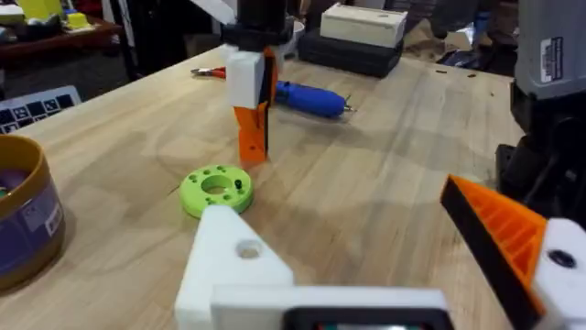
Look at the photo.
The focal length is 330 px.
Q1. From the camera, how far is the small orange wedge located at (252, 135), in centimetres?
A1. 46 cm

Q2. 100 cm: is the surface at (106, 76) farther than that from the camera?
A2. Yes

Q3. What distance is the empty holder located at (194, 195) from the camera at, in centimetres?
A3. 39 cm

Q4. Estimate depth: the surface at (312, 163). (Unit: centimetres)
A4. 49 cm

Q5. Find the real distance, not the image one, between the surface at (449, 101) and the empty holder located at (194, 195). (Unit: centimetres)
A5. 56 cm

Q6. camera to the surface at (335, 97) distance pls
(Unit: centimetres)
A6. 58 cm

